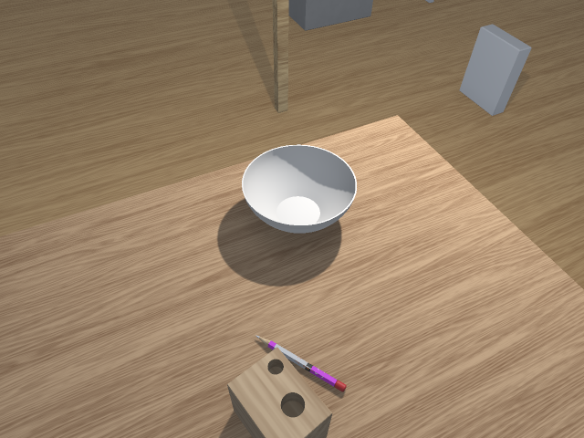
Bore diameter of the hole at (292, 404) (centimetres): 2.2
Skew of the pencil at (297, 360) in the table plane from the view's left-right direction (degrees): 32
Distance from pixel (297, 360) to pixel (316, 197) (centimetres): 25.2
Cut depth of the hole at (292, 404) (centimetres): 2.2
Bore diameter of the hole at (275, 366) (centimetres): 1.5
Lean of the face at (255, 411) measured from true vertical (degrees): 89
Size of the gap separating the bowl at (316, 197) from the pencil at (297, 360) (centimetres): 13.4
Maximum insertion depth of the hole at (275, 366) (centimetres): 1.8
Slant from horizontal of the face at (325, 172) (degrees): 54
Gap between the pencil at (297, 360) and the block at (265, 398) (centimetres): 2.1
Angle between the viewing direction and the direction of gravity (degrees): 41
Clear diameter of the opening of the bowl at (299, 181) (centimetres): 15.1
